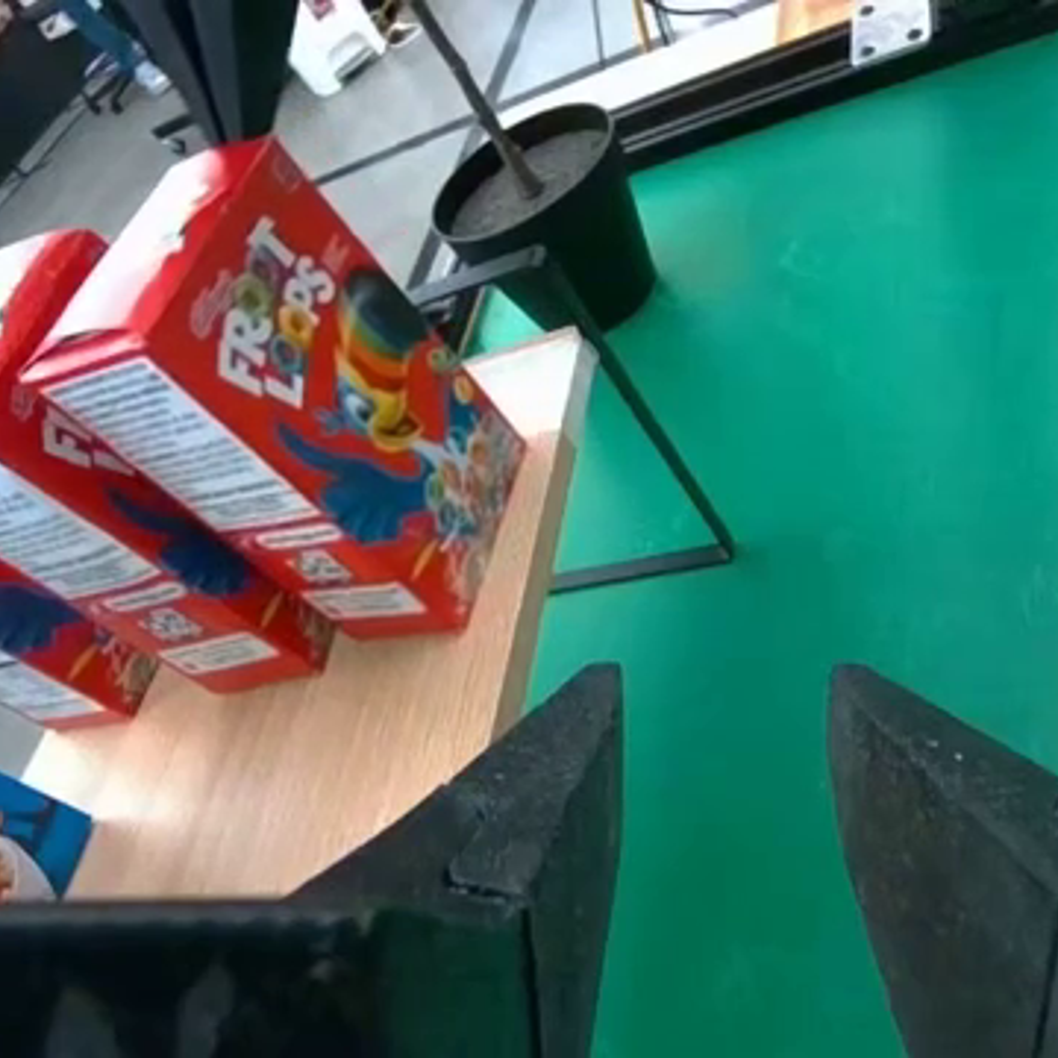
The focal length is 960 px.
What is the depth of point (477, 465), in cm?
28.7
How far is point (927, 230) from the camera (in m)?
0.51
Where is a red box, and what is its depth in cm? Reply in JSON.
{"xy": [242, 357], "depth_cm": 21.3}
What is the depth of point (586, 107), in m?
0.56
